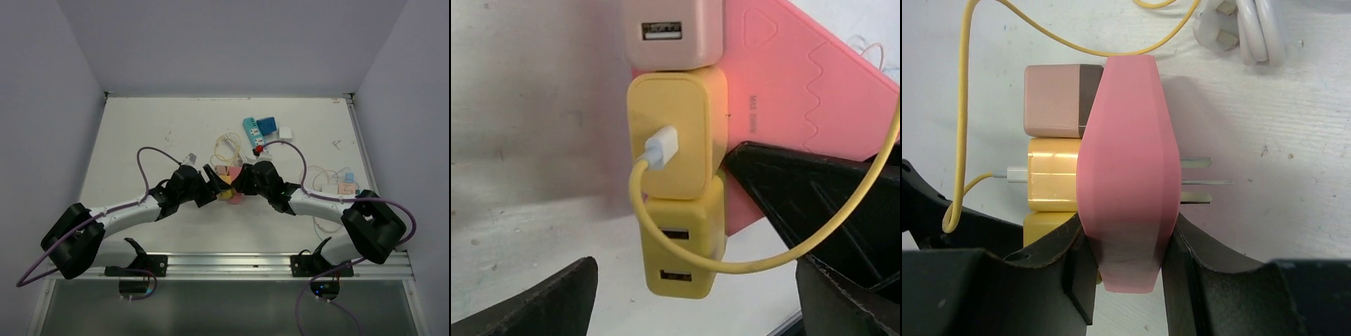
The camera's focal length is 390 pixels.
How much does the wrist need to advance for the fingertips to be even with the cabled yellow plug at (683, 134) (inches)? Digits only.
0.7
